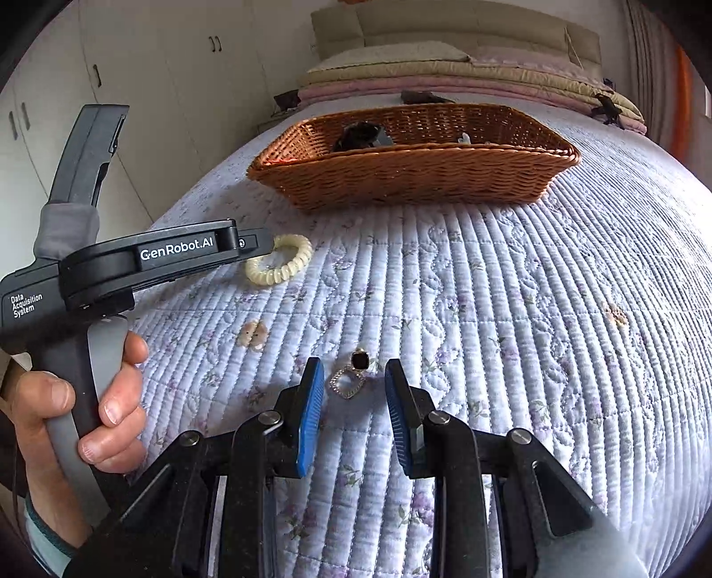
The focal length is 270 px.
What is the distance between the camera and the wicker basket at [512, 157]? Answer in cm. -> approximately 15.1 cm
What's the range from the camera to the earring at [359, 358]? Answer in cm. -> approximately 13.1 cm
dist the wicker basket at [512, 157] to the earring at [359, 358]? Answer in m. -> approximately 0.168 m
